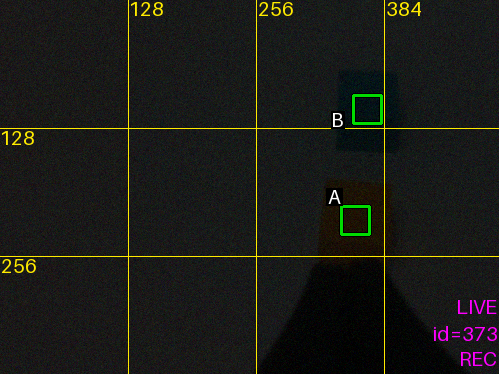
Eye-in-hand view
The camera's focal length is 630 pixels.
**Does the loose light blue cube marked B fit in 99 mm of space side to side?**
Yes

